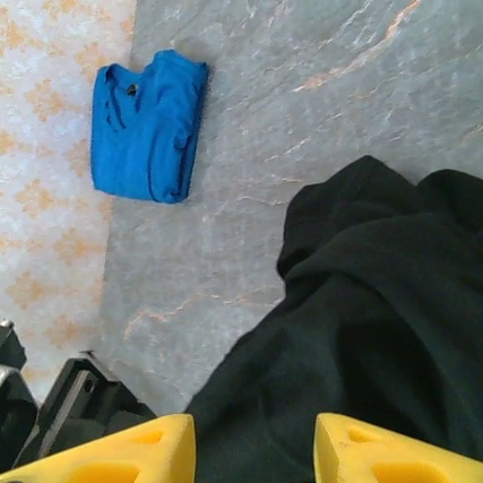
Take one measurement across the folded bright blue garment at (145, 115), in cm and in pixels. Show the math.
Actual size ≈ 17.9 cm
Opposite edges: (131, 198), (156, 53)
Size in the image = sqrt((156 - 131)^2 + (198 - 53)^2) = 147 px
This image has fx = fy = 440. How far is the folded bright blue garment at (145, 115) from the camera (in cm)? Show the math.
Depth = focal length * actual size / size in the image = 440 * 17.9 / 147 = 53.6 cm
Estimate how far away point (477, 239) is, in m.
0.216
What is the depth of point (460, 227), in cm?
23.0
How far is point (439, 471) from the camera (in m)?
0.068
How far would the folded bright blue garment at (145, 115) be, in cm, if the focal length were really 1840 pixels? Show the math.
Depth = focal length * actual size / size in the image = 1840 * 17.9 / 147 = 224.1 cm
